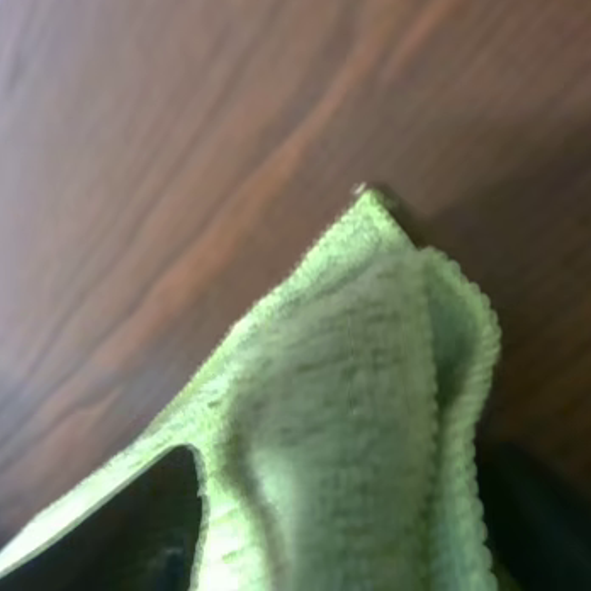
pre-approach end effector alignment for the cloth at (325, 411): Left by 0.002 meters, up by 0.017 meters
